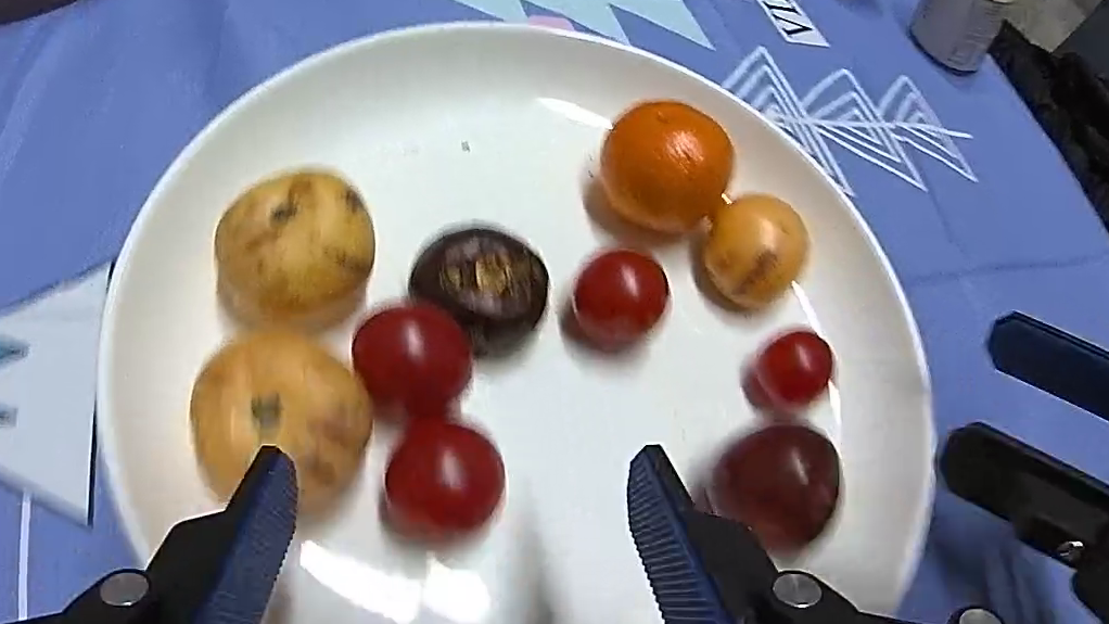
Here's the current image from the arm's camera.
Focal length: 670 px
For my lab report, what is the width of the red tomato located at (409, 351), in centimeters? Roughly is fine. 3
